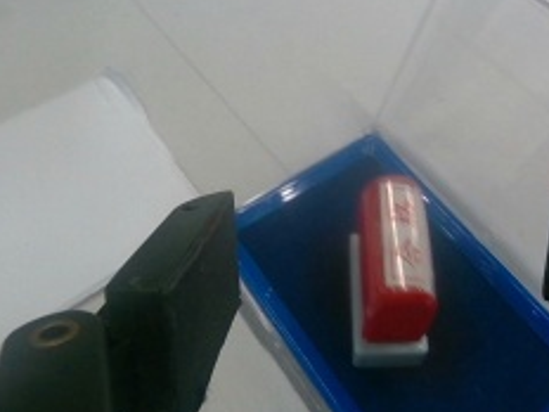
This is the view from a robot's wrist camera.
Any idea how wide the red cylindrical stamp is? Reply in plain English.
Just about 1.9cm.

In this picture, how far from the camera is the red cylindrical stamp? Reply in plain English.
About 13.4cm.

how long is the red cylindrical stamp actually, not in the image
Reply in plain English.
Around 5.0cm, longest side.

